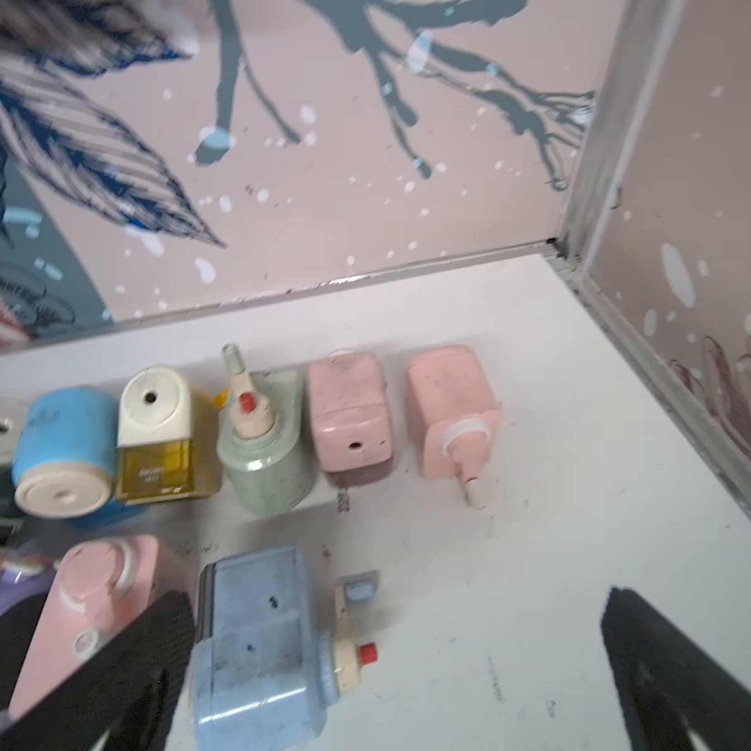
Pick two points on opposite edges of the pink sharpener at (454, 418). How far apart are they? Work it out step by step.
Actual span ≈ 9.3 cm
Endpoints: (454, 345), (454, 475)
Apparent span = 475 − 345 = 130 px
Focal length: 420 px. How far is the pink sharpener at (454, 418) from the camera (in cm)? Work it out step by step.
Depth = focal length × actual span / apparent span = 420 × 9.3 / 130 = 30.0 cm
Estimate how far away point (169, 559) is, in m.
0.246
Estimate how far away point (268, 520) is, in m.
0.315
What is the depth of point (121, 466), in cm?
27.6
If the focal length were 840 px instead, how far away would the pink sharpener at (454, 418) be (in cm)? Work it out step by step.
Depth = focal length × actual span / apparent span = 840 × 9.3 / 130 = 60.1 cm
